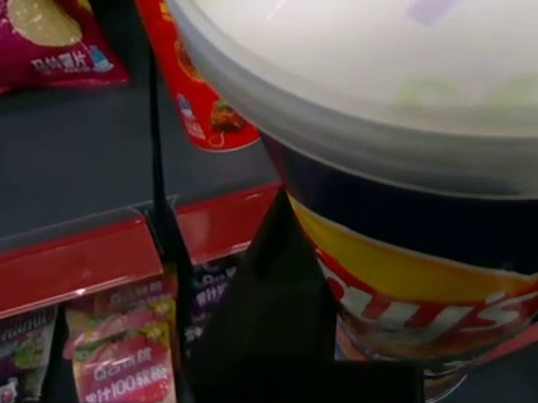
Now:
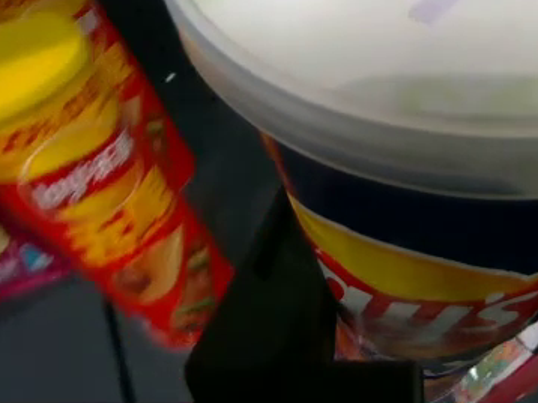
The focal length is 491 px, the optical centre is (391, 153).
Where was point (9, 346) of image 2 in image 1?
[62, 125]
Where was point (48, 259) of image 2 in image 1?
[109, 66]
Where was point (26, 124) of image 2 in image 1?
out of view
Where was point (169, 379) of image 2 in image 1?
[195, 172]
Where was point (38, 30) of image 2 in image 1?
out of view
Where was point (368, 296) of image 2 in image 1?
on the gripper
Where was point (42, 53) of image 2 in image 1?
out of view
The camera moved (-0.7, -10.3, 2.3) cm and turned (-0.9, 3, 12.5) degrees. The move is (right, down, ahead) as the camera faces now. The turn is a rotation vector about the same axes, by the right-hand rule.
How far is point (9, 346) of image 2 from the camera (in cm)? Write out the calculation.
In image 1: (62, 125)
Lens distortion: small
With the camera's turn undone = (62, 125) rotated by (0.9, -3, -12.5) degrees = (25, 194)
Disparity in y = 194 - 346 = -152 px
Pixels from centre = 194 - 153 = 41 px
Depth = (focal length * move down - pixels from centre * move ahead) / disparity = (491 * (-10.3) - 41 * 2.3) / (-152) = (-5057.3 - 94.3) / (-152) = -5151.6 / (-152) = 33.9 cm
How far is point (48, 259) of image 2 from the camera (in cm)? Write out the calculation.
In image 1: (109, 66)
Lens distortion: small
With the camera's turn undone = (109, 66) rotated by (0.9, -3, -12.5) degrees = (60, 123)
Disparity in y = 123 - 259 = -136 px
Pixels from centre = 123 - 153 = -30 px
Depth = (focal length * move down - pixels from centre * move ahead) / disparity = (491 * (-10.3) - (-30) * 2.3) / (-136) = (-5057.3 - (-69)) / (-136) = -4988.3 / (-136) = 36.7 cm
